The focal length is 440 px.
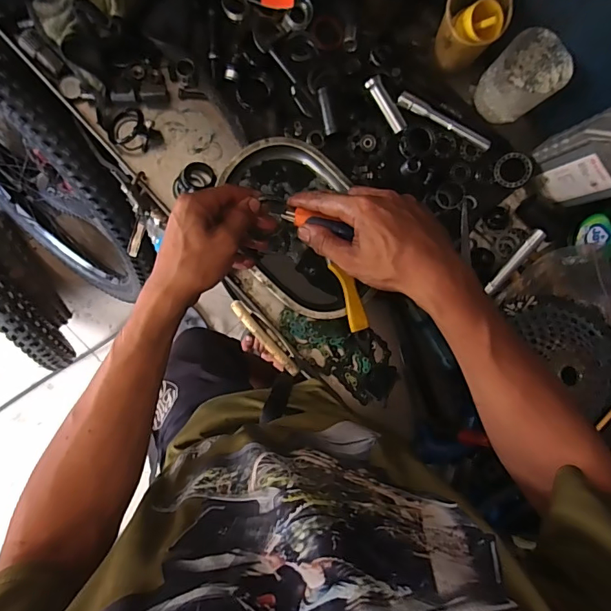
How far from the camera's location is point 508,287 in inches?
21.64

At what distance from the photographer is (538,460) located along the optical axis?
360mm

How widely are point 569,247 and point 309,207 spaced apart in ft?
1.169

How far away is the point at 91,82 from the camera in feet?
1.601

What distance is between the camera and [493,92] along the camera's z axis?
0.520 metres

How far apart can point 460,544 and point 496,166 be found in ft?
1.457

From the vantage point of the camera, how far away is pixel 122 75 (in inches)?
19.90

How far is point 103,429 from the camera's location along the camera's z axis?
0.357m

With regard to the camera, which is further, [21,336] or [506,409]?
[21,336]

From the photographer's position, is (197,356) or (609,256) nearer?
(609,256)

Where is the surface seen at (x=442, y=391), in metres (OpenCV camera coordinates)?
(0.167, 0.105, 0.532)

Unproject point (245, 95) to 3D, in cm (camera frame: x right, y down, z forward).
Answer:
(-7.0, -24.6, 51.2)

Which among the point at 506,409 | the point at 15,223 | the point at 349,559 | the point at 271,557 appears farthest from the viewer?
the point at 15,223

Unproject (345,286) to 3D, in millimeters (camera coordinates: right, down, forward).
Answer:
(46, -22, 508)

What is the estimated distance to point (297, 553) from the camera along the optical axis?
254mm

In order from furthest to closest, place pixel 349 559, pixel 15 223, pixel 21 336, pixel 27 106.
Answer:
1. pixel 15 223
2. pixel 21 336
3. pixel 27 106
4. pixel 349 559

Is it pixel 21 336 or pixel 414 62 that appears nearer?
pixel 414 62

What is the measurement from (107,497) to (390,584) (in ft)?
0.822

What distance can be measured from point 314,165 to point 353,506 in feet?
1.226

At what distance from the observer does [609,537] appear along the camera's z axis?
28.3cm

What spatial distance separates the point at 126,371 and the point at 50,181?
85.8 cm

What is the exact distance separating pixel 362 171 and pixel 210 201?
0.716 feet

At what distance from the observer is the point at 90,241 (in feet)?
4.046
